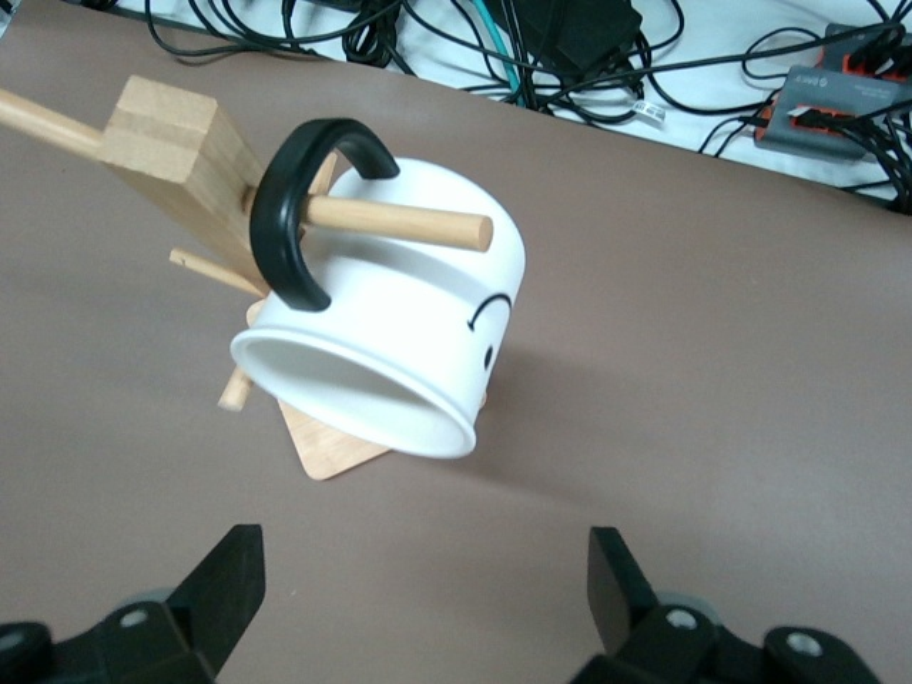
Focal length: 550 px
<question>which way to nudge the arm for the cup at <392, 334>, left or right</question>
<answer>left</answer>
<question>The cup at <392, 334> — how far ahead of the fingertips along the approach axis?</question>
<answer>23 millimeters</answer>
